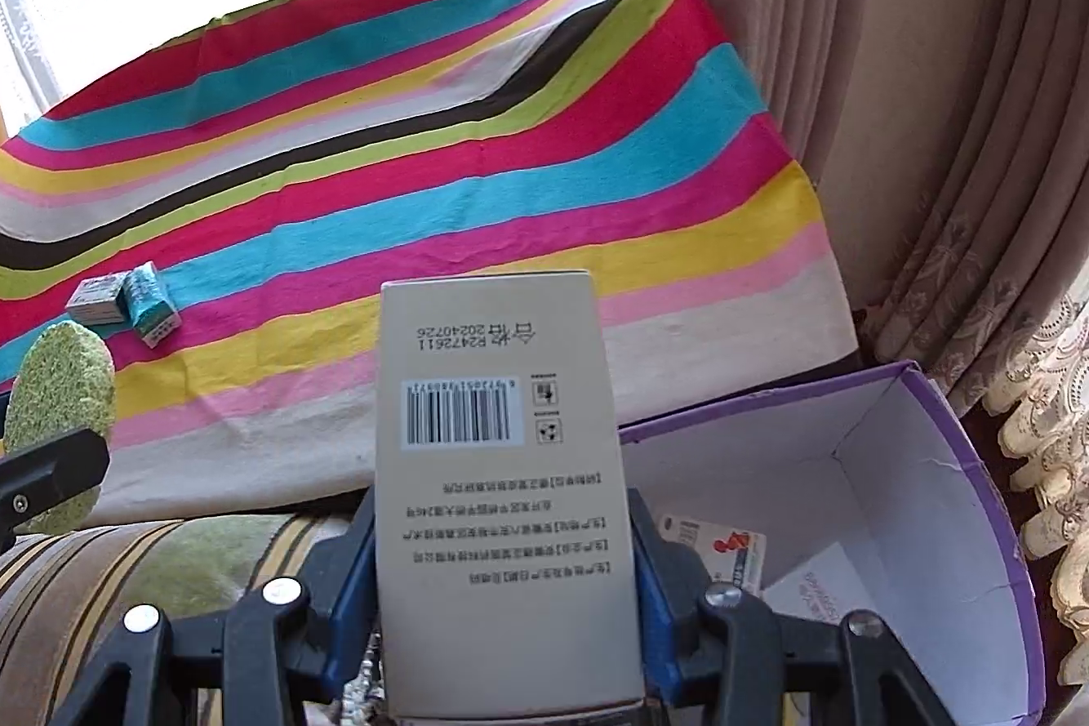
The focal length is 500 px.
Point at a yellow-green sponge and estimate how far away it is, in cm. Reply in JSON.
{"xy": [73, 393], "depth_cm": 11.4}
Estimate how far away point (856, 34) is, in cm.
39.6
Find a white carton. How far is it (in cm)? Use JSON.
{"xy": [504, 563], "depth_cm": 8.7}
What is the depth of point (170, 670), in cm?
5.5
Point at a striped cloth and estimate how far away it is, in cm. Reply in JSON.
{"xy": [559, 109], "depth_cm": 40.2}
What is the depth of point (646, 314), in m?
0.270
